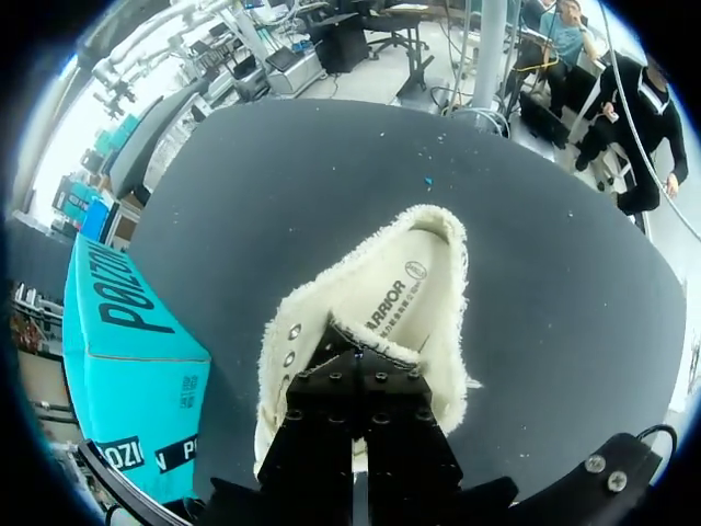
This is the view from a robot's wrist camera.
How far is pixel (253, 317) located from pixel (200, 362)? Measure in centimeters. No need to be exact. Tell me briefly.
The 3D distance between pixel (253, 317) and pixel (200, 362) comes to 8 cm.

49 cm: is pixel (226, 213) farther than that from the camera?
no

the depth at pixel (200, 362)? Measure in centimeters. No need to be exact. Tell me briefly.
The camera is separated from pixel (200, 362) by 19 cm.

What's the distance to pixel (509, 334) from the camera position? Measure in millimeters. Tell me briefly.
The distance between the lens and pixel (509, 334) is 162 mm.

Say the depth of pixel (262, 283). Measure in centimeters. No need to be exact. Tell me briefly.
Along the camera's viewing axis, pixel (262, 283) is 22 cm out.

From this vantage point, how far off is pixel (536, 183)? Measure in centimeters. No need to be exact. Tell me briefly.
The estimated depth of pixel (536, 183) from the camera is 19 cm.

